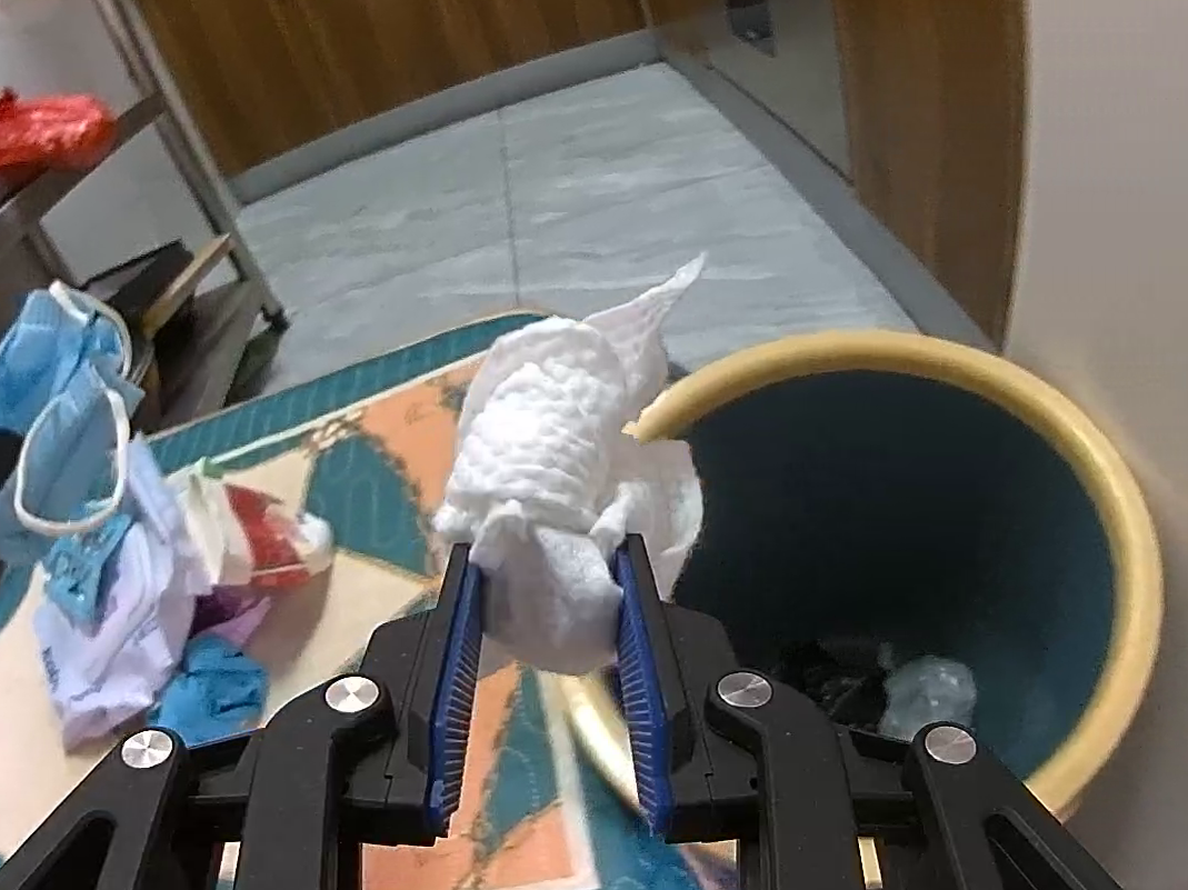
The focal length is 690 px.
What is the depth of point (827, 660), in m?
0.395
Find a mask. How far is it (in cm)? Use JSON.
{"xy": [40, 418], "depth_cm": 15.2}
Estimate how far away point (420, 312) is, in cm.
100.5
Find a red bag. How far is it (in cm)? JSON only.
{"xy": [7, 135], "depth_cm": 50.9}
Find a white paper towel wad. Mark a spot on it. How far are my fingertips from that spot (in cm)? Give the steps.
Where the fingertips would meet: pixel (557, 585), depth: about 12.9 cm
White paper towel wad: pixel (562, 440), depth: about 12.0 cm
Ahead = object depth - fingertip depth = 12.0 - 12.9 = -0.9 cm
Right of the fingertips: about 0.1 cm
Down from the fingertips: about -2.9 cm
Total distance = sqrt(ahead^2 + right^2 + down^2) = sqrt((-0.9)^2 + 0.1^2 + (-2.9)^2) = 3.0 cm
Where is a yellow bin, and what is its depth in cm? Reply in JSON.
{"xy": [1107, 507], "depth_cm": 21.5}
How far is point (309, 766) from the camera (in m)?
0.064
